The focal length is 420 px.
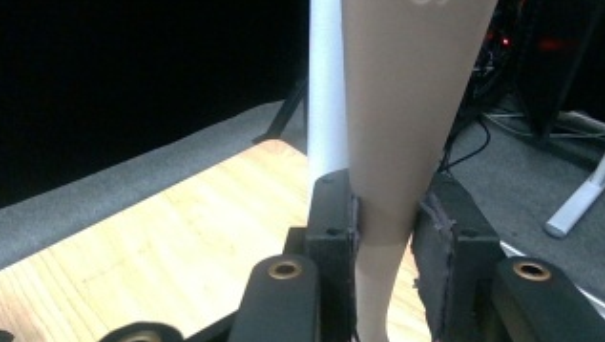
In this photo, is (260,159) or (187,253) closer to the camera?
(187,253)

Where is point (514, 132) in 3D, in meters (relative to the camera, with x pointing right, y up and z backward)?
(0.943, 0.171, -1.765)

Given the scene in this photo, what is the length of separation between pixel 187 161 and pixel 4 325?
1187 mm

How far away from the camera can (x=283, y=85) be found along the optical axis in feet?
6.017

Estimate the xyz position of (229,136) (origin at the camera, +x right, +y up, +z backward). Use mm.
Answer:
(-288, 138, -1725)

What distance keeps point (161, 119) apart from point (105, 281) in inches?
44.50

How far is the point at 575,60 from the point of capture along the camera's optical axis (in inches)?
51.50

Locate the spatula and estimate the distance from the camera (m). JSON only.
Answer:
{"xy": [417, 73], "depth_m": 0.066}

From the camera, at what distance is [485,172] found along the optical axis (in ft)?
5.093

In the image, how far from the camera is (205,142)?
5.558 ft

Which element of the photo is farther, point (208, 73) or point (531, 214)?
point (208, 73)

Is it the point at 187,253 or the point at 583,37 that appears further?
the point at 583,37

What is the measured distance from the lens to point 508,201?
141.6 centimetres

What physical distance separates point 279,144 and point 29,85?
2.954 ft

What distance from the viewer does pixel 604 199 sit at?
1.403 meters

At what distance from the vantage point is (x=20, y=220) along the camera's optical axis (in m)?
1.385

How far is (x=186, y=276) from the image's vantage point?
1.562 feet

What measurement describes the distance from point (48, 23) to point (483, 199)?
4.684 feet

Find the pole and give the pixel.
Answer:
(323, 73)
